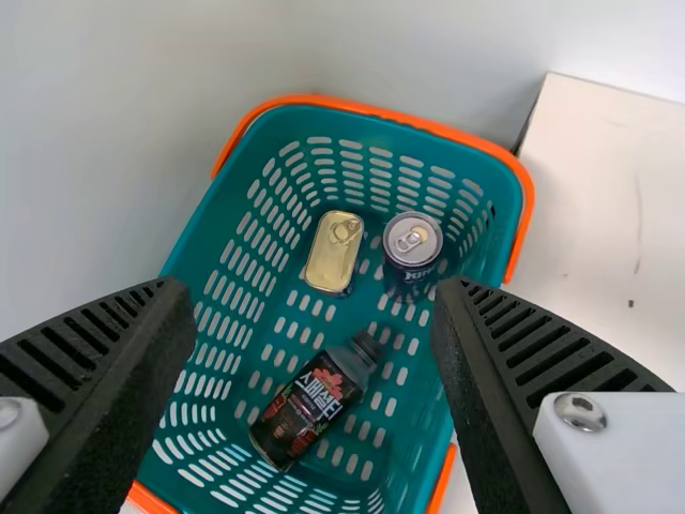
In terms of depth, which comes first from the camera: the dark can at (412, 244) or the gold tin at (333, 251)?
The dark can is in front.
